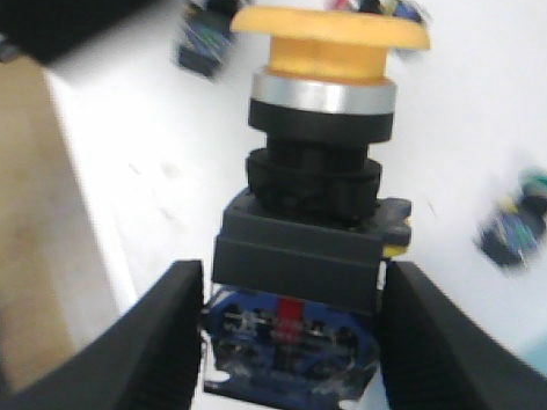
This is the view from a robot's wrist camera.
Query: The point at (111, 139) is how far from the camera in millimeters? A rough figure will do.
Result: 374mm
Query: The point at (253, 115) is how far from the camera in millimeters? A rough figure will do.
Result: 109mm
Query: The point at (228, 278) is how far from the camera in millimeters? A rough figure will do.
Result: 107mm
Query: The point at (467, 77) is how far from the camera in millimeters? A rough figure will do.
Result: 475mm
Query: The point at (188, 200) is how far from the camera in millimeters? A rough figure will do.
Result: 376mm
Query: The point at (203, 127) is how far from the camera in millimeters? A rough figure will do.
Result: 394mm
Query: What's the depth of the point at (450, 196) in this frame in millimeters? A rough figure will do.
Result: 436mm
